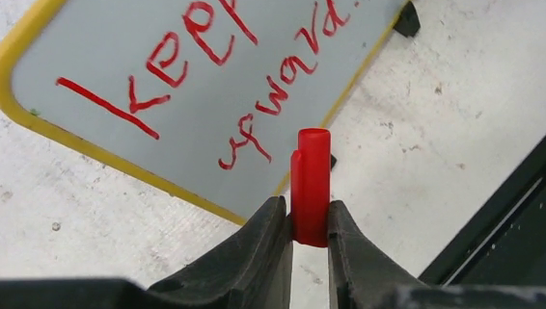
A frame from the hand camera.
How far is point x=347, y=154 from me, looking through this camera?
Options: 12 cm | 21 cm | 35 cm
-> 35 cm
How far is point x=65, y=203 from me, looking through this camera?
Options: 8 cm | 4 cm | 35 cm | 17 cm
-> 35 cm
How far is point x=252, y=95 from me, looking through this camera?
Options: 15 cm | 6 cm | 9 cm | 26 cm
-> 26 cm
